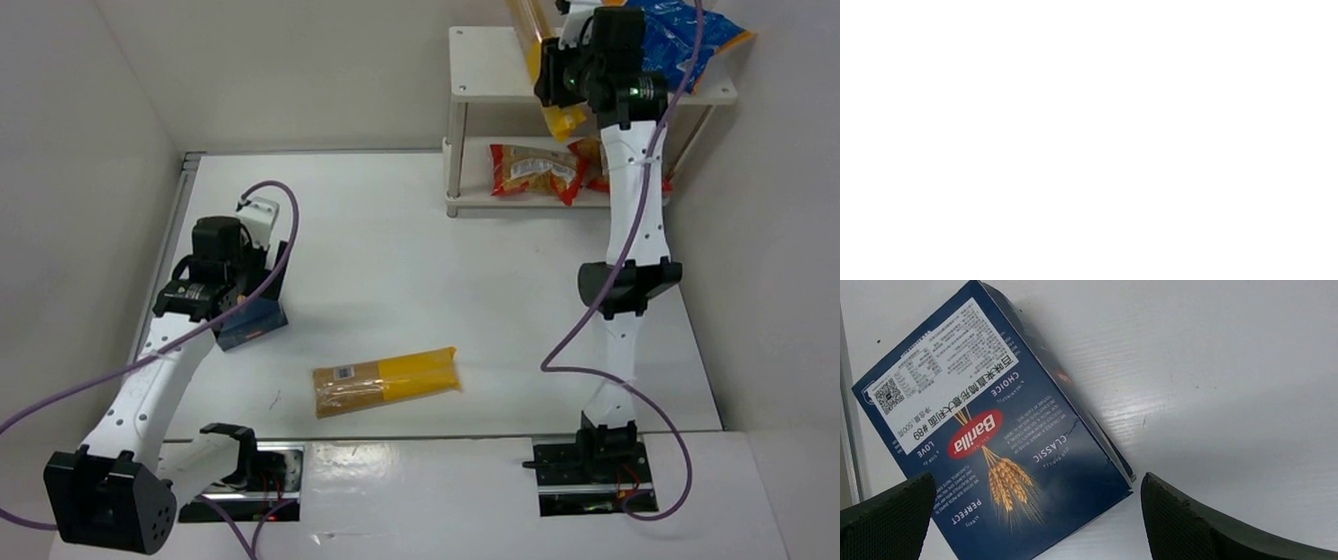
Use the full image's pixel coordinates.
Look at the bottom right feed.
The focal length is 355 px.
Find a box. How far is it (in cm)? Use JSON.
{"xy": [991, 435], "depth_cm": 25.3}
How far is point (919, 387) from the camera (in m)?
0.27
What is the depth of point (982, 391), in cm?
25.5
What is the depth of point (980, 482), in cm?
25.5
